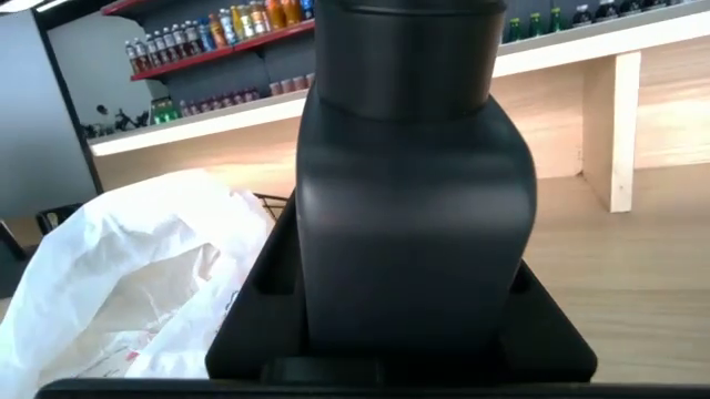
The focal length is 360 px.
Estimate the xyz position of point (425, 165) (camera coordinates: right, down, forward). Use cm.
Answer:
(1.1, -0.5, 5.8)

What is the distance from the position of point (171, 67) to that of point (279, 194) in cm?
198.7

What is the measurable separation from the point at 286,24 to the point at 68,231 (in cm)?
195.6

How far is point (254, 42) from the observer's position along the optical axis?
2084 millimetres

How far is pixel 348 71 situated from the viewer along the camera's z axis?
0.199 ft

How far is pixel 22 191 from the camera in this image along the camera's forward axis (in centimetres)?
55.8

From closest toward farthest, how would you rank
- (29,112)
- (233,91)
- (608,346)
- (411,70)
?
(411,70), (608,346), (29,112), (233,91)

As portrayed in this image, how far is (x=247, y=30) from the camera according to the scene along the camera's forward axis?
2.101m

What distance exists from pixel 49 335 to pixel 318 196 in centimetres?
45.1

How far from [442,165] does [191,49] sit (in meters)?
2.522

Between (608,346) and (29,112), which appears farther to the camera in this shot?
(29,112)

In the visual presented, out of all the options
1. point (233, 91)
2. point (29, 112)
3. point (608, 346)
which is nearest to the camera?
point (608, 346)

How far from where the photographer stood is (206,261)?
499 millimetres

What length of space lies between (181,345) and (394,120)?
254 millimetres

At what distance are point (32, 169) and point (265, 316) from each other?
2.201 feet

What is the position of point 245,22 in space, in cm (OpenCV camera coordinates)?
(-62.6, -102.2, 208.5)

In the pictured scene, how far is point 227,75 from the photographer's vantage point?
7.346ft

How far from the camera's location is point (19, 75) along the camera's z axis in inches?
20.10

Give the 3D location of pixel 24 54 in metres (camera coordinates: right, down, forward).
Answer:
(-0.459, -0.203, 0.504)

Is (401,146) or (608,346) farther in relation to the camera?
(608,346)

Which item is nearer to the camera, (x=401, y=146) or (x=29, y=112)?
(x=401, y=146)

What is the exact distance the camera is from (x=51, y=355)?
0.351 m

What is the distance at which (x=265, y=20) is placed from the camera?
2.064m
